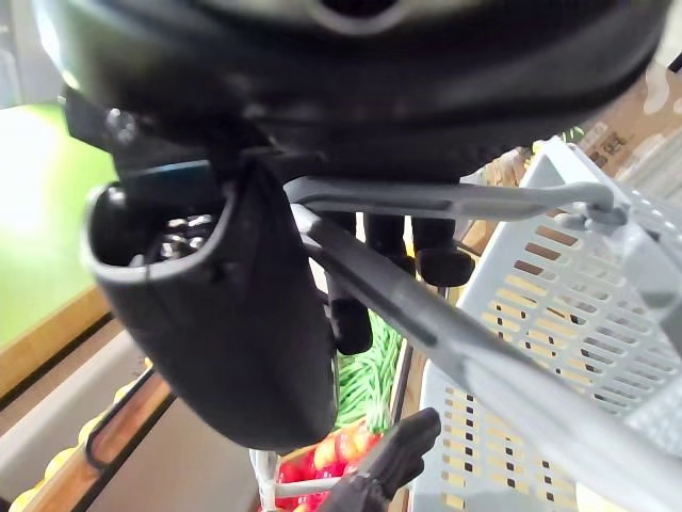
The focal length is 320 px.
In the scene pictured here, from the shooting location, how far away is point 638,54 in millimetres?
47

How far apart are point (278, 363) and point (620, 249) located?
0.150 meters

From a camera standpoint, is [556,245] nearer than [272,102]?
No

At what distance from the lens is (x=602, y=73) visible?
1.82 inches

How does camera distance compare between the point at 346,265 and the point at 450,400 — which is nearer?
the point at 346,265

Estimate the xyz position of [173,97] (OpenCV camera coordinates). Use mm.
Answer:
(-25, -23, 47)

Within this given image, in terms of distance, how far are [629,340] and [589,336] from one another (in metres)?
0.031

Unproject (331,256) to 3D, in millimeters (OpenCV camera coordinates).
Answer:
(-4, -1, 86)

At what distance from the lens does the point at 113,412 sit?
645mm

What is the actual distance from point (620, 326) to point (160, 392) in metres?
0.852

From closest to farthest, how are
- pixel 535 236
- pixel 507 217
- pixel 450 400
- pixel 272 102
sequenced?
pixel 272 102
pixel 507 217
pixel 535 236
pixel 450 400

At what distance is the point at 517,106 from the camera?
0.161 feet

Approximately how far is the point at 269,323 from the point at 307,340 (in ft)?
0.052

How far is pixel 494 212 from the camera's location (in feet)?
0.325

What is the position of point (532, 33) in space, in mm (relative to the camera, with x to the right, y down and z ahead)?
(23, -28, 40)

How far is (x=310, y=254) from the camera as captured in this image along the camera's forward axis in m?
0.088

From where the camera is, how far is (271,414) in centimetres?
7.8

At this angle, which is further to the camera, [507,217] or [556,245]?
[556,245]

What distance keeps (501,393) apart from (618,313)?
0.261 metres

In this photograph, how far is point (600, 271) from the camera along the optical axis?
24.7cm

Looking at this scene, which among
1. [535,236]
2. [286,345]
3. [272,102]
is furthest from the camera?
[535,236]

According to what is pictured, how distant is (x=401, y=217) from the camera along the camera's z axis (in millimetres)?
123

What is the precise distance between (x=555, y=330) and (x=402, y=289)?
251 mm
